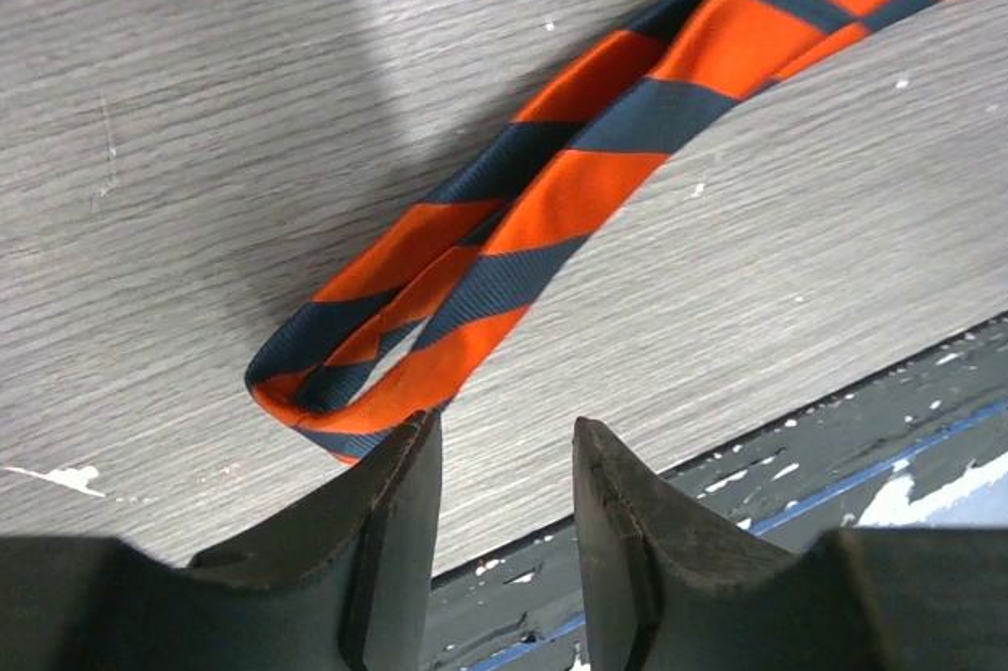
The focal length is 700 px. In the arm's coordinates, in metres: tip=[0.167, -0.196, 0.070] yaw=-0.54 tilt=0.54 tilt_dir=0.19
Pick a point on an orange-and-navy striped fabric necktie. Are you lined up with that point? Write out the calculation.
Orange-and-navy striped fabric necktie: pixel (452, 276)
Where the gripper would land: (454, 357)
Gap right in the picture ≈ 0.006 m
Gap up in the picture ≈ 0.015 m
Picture right, in the arm's axes = (cos(yaw), sin(yaw)) = (cos(-0.54), sin(-0.54)) = (0.858, -0.514)
Picture up, in the arm's axes = (-sin(yaw), cos(yaw)) = (0.514, 0.858)
Move = gap right × picture right + gap up × picture up = 0.006 × (0.858, -0.514) + 0.015 × (0.514, 0.858) = (0.013, 0.010) m
Target = tip + move = (0.167, -0.196) + (0.013, 0.010) = (0.180, -0.186) m
Length of the move = √(0.013² + 0.010²) = 0.016 m
Lined up (within 0.02 m)? 0.016 < 0.02, so yes
